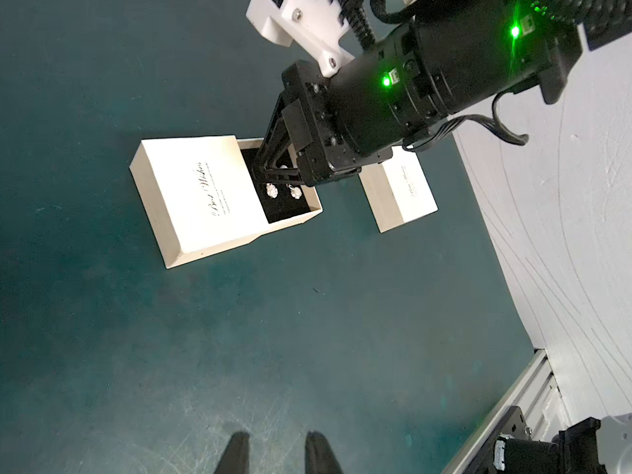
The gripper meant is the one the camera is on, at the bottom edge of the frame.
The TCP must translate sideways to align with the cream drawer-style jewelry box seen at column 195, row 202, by 0.058 m left.
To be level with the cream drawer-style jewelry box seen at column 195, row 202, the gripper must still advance 0.160 m.
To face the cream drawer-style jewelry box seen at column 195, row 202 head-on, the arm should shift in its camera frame up.
